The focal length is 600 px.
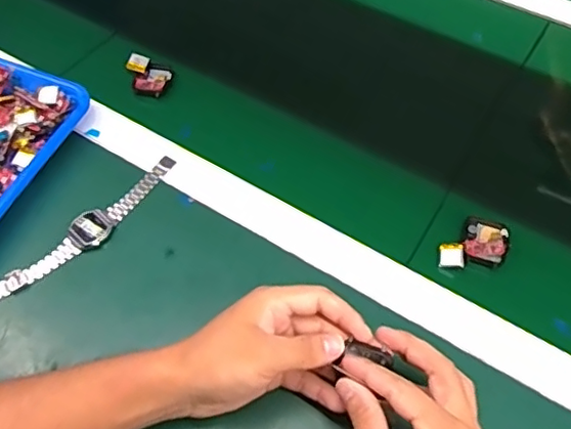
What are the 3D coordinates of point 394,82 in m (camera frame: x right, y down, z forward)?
(0.239, -0.290, 1.315)

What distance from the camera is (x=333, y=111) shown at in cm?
138.8

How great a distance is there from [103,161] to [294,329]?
0.250 m

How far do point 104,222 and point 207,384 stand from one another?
0.645 ft

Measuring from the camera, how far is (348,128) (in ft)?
4.594

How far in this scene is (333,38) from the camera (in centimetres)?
129.5

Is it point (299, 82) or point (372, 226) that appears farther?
point (299, 82)

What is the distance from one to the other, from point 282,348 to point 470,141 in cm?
101.7

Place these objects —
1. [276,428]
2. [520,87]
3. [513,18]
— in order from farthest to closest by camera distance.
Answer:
[520,87], [513,18], [276,428]

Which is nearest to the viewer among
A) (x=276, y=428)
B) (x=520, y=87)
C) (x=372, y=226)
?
(x=276, y=428)

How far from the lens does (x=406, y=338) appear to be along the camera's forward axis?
412 mm

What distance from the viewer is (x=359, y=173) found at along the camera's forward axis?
23.40 inches

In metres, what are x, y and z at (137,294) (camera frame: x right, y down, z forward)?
(-0.122, 0.066, 0.494)

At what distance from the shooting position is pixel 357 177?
0.592 metres

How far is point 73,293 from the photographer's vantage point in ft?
1.599

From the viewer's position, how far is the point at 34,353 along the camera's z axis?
0.460 metres

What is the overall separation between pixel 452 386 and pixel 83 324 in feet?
0.924

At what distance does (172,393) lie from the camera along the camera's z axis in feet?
1.276

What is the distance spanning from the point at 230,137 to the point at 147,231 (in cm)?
13.4

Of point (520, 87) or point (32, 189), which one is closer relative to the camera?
point (32, 189)

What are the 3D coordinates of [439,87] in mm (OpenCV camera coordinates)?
(329, -272, 1289)

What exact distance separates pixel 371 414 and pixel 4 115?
42.1 centimetres

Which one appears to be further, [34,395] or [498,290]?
[498,290]
